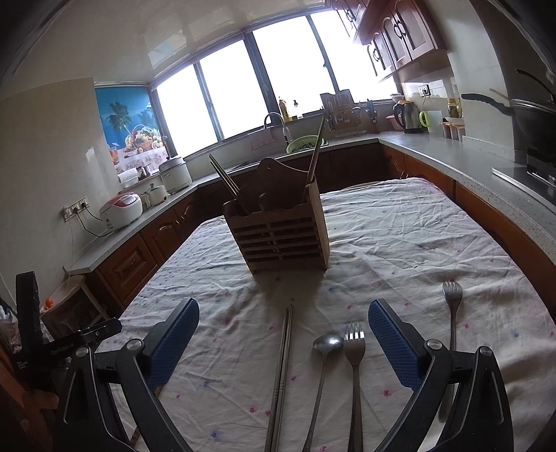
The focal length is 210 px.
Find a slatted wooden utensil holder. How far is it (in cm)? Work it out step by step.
Position in the image: (284, 236)
Edges: (263, 160), (284, 270)
Span in pixels = √((284 − 263)² + (270 − 160)²) = 112 px
Real span ≈ 19.0 cm
Distance from the camera = focal length × real span ÷ span in pixels = 210 × 19.0 ÷ 112 = 35.6 cm
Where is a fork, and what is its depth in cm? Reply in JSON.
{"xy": [354, 339], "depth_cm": 20.1}
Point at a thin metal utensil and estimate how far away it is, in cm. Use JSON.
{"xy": [452, 291], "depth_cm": 20.0}
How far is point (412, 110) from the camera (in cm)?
108.2
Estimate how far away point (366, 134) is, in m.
1.450
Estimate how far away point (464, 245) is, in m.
0.260
